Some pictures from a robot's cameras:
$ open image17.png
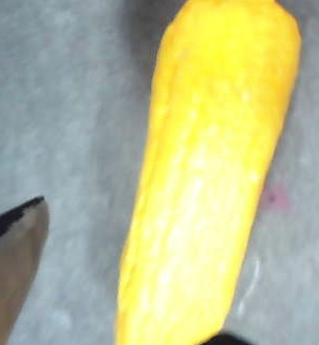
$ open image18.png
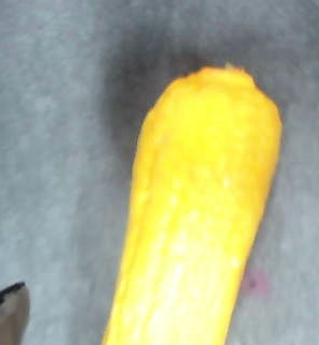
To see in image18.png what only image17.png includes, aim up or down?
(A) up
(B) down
B
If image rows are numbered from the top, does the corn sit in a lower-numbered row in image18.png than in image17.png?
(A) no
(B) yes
A
